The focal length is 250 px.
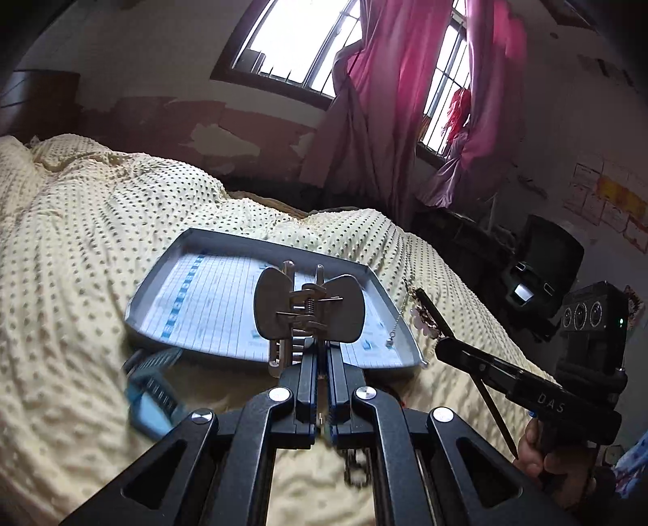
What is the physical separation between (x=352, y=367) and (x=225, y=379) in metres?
0.172

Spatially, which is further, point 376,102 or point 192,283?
point 376,102

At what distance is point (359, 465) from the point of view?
172mm

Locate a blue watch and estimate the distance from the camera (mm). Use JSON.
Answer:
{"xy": [152, 399], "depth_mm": 132}

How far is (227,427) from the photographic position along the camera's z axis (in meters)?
0.063

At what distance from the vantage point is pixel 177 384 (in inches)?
7.45

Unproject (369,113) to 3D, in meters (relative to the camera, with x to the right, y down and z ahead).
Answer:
(0.257, -0.875, 1.063)

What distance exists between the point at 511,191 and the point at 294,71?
1.715 m

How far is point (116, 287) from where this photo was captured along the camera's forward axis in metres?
0.220

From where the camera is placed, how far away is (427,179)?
1.383 m

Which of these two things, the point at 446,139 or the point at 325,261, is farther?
the point at 446,139

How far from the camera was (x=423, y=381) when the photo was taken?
0.966ft

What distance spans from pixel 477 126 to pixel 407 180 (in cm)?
81.7

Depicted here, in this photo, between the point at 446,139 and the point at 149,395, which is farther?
the point at 446,139

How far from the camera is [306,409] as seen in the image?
71mm

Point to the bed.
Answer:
(73, 243)

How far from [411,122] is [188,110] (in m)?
1.129

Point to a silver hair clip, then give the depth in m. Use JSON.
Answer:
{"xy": [309, 314], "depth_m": 0.112}

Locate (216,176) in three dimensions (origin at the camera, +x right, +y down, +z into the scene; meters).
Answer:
(-0.532, -0.540, 1.121)

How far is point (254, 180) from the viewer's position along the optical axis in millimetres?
1189
